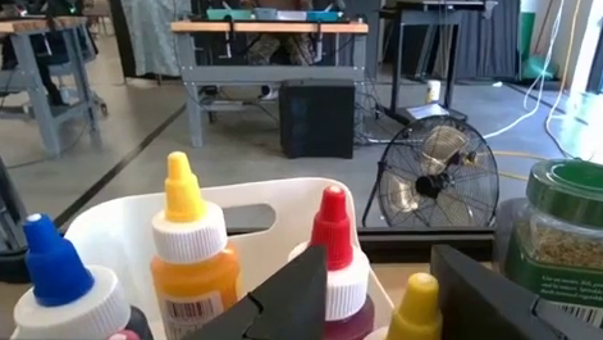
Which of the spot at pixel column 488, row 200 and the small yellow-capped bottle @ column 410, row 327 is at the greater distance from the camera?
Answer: The spot at pixel column 488, row 200.
